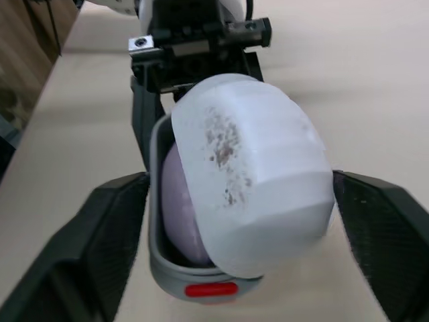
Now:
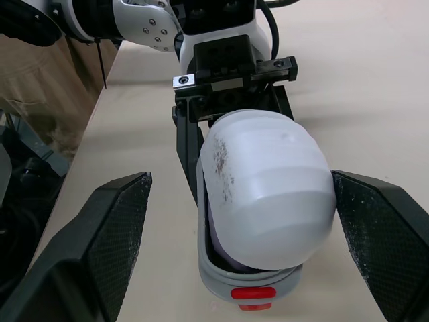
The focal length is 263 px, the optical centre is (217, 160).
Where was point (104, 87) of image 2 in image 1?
[60, 55]
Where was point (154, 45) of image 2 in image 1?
[115, 6]
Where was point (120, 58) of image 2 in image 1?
[81, 23]
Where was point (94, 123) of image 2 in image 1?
[47, 96]
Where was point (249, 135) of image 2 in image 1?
moved
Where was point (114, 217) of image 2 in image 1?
on the gripper
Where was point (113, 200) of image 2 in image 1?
on the gripper
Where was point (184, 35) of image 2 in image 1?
out of view
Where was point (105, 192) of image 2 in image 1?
on the gripper
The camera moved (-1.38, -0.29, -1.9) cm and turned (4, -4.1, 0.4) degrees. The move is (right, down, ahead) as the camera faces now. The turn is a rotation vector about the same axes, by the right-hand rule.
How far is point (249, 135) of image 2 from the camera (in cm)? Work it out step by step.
Same point in image 1: it moved, so can't triangulate
Estimated depth ≈ 10.0 cm
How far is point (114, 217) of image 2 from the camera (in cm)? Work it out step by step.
Same point in image 1: it moves with the camera, so can't triangulate
Estimated depth ≈ 6.7 cm
